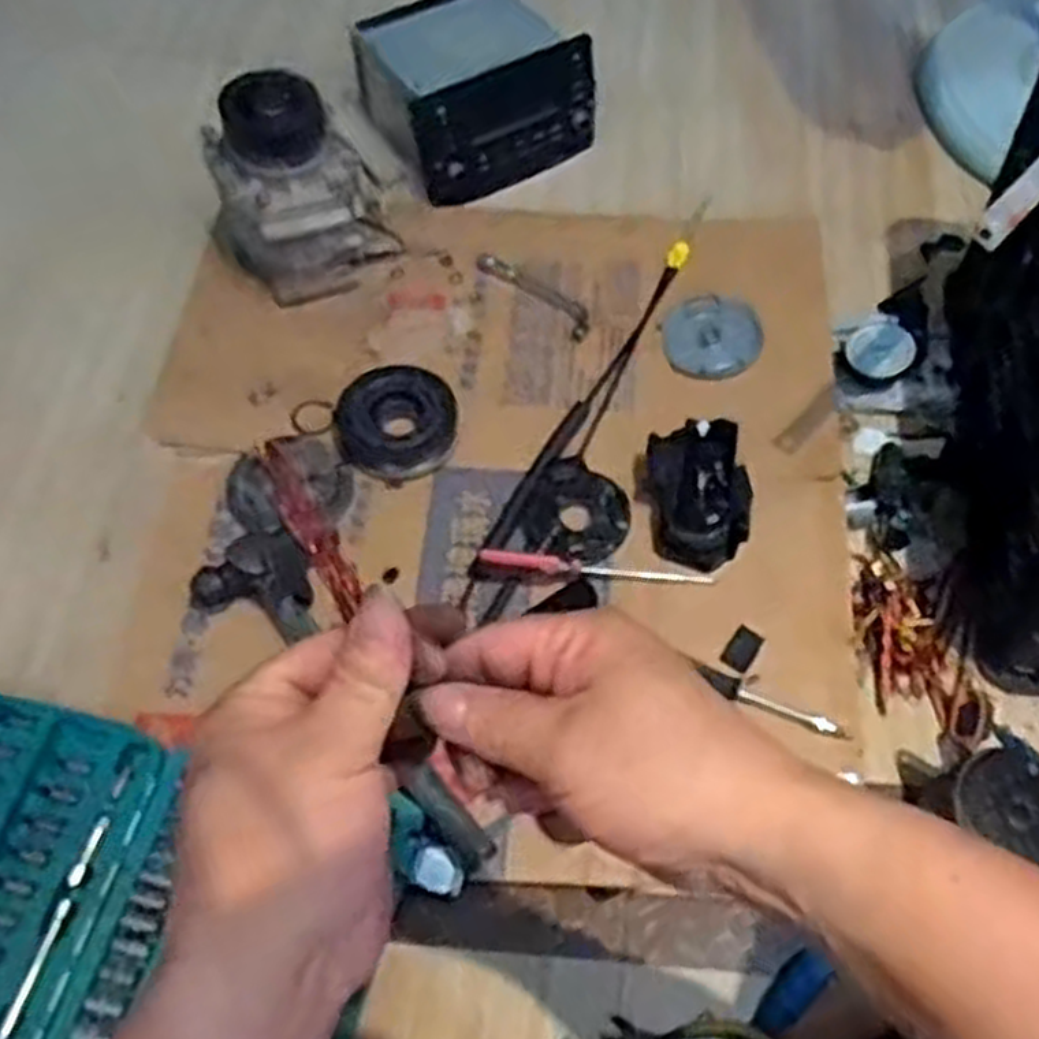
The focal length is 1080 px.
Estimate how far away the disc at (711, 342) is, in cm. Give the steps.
Opposite edges: (661, 337), (764, 337)
Real size parallel to the image plane ≈ 10.0 cm
Size in the image = 764 − 661 = 103 px
Distance = focal length × real size ÷ size in the image = 1080 × 10.0 ÷ 103 = 104.9 cm
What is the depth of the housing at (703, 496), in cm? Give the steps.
Opposite edges: (701, 420), (702, 574)
Real size parallel to the image plane ≈ 13.2 cm
Size in the image = √((702 − 701)² + (574 − 420)²) = 154 px
Distance = focal length × real size ÷ size in the image = 1080 × 13.2 ÷ 154 = 92.6 cm
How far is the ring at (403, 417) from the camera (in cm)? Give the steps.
Opposite edges: (331, 424), (458, 424)
Real size parallel to the image plane ≈ 11.3 cm
Size in the image = 458 − 331 = 127 px
Distance = focal length × real size ÷ size in the image = 1080 × 11.3 ÷ 127 = 96.1 cm
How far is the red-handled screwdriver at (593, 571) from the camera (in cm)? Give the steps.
Opposite edges: (475, 557), (710, 583)
Real size parallel to the image plane ≈ 19.8 cm
Size in the image = √((710 − 475)² + (583 − 557)²) = 236 px
Distance = focal length × real size ÷ size in the image = 1080 × 19.8 ÷ 236 = 90.6 cm
